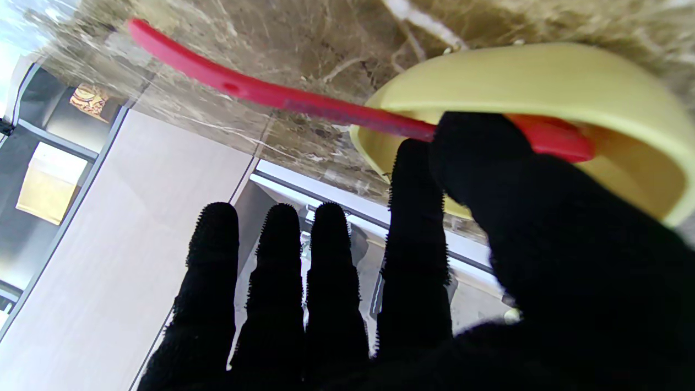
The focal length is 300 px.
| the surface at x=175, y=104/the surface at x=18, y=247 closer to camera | surface at x=175, y=104 |
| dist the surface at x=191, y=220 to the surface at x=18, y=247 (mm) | 254 |
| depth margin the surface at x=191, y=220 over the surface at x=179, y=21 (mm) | 319 |
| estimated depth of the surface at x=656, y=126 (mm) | 72 |
